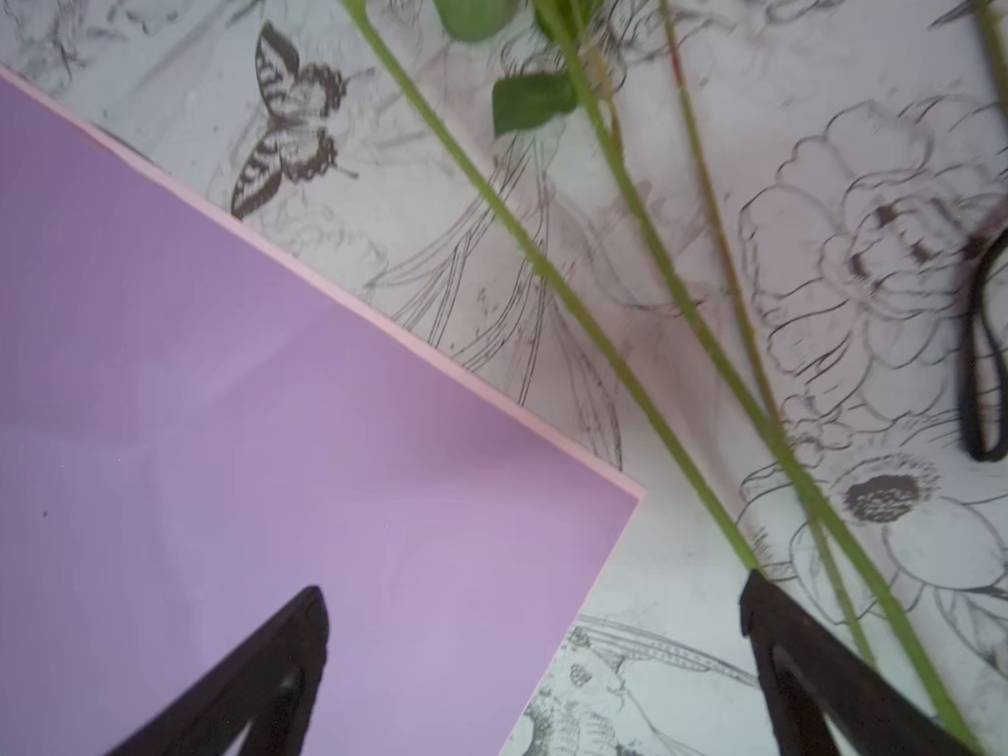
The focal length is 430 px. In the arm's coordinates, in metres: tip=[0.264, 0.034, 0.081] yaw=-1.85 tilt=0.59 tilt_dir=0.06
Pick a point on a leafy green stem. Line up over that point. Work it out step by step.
Leafy green stem: pixel (368, 29)
Going straight down, the gripper lands at: (571, 524)
Offset right in the picture ≈ -0.088 m
Offset up in the picture ≈ 0.203 m
Picture right, in the arm's axes = (cos(yaw), sin(yaw)) = (cos(-1.85), sin(-1.85)) = (-0.276, -0.961)
Picture up, in the arm's axes = (-sin(yaw), cos(yaw)) = (0.961, -0.276)
Move = offset right * picture right + offset up * picture up = -0.088 * (-0.276, -0.961) + 0.203 * (0.961, -0.276) = (0.219, 0.029) m
New position = tip + move = (0.264, 0.034) + (0.219, 0.029) = (0.483, 0.063) m
Distance to move = sqrt(0.219^2 + 0.029^2) = 0.221 m
Already lined up (within 0.02 m)? 0.221 >= 0.02, so no
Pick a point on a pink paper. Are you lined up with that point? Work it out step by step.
Pink paper: pixel (208, 442)
Going straight down, the gripper lands at: (571, 524)
Offset right in the picture ≈ -0.167 m
Offset up in the picture ≈ 0.028 m
Picture right, in the arm's axes = (cos(yaw), sin(yaw)) = (cos(-1.85), sin(-1.85)) = (-0.276, -0.961)
Picture up, in the arm's axes = (-sin(yaw), cos(yaw)) = (0.961, -0.276)
Move = offset right * picture right + offset up * picture up = -0.167 * (-0.276, -0.961) + 0.028 * (0.961, -0.276) = (0.073, 0.153) m
New position = tip + move = (0.264, 0.034) + (0.073, 0.153) = (0.337, 0.187) m
Distance to move = sqrt(0.073^2 + 0.153^2) = 0.170 m
Lined up (within 0.02 m)? 0.170 >= 0.02, so no
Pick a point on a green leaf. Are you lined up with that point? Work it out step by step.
Green leaf: pixel (532, 98)
Going straight down, the gripper lands at: (571, 524)
Offset right in the picture ≈ -0.011 m
Offset up in the picture ≈ 0.154 m
Picture right, in the arm's axes = (cos(yaw), sin(yaw)) = (cos(-1.85), sin(-1.85)) = (-0.276, -0.961)
Picture up, in the arm's axes = (-sin(yaw), cos(yaw)) = (0.961, -0.276)
Move = offset right * picture right + offset up * picture up = -0.011 * (-0.276, -0.961) + 0.154 * (0.961, -0.276) = (0.151, -0.032) m
New position = tip + move = (0.264, 0.034) + (0.151, -0.032) = (0.415, 0.002) m
Distance to move = sqrt(0.151^2 + (-0.032)^2) = 0.154 m
Lined up (within 0.02 m)? 0.154 >= 0.02, so no
